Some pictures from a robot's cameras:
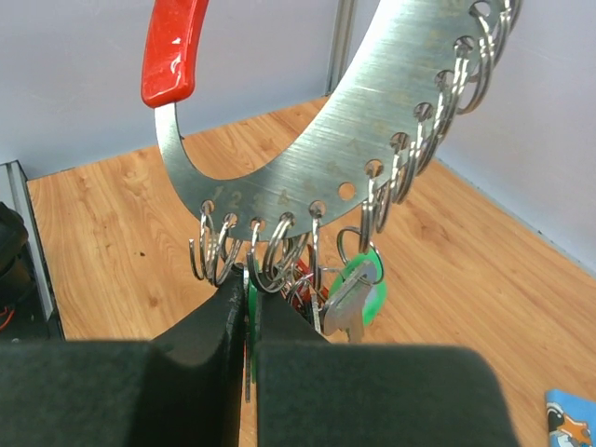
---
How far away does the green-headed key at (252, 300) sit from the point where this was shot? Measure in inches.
around 4.3 inches

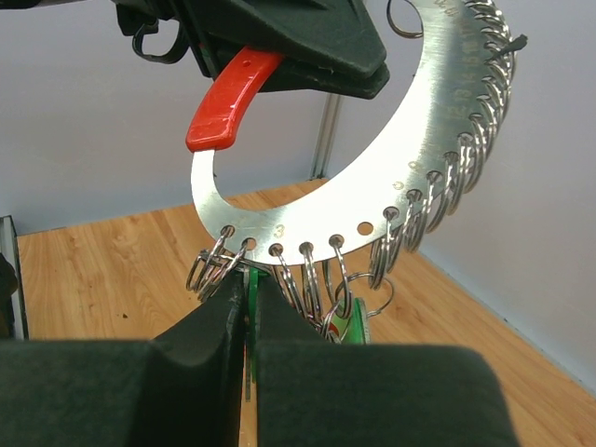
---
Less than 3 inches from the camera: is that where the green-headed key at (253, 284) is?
no

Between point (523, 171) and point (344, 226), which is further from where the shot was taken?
point (523, 171)

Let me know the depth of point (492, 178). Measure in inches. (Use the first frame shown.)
around 29.5 inches

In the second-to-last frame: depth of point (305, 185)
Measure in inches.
around 4.0 inches

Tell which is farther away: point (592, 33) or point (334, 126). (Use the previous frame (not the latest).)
point (592, 33)

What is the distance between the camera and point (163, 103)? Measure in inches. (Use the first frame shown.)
around 4.5 inches

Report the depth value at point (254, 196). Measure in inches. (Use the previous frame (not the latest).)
around 4.1 inches

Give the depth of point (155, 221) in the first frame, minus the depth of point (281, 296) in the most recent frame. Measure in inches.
20.7 inches

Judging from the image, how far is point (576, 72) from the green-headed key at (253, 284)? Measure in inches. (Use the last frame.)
around 26.0 inches

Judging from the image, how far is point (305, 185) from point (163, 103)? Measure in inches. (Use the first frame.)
around 2.0 inches

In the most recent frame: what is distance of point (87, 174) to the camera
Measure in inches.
around 29.9 inches

